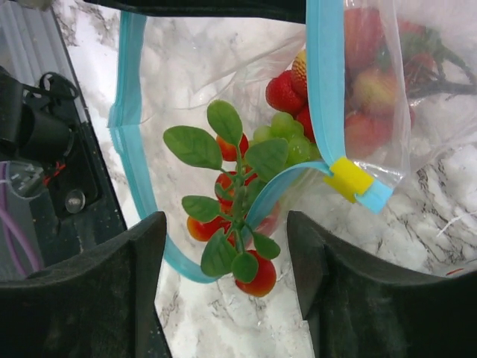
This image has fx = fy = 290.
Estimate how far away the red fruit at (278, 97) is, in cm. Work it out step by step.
Actual span ≈ 2.4 cm
Opposite edges: (268, 103), (294, 90)
Span in the image = √((294 - 268)² + (103 - 90)²) = 29 px
Distance from the camera = focal length × actual span / span in the image = 290 × 2.4 / 29 = 24.0 cm
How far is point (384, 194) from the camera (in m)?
0.10
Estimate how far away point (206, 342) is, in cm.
30.1
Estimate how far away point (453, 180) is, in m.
0.26
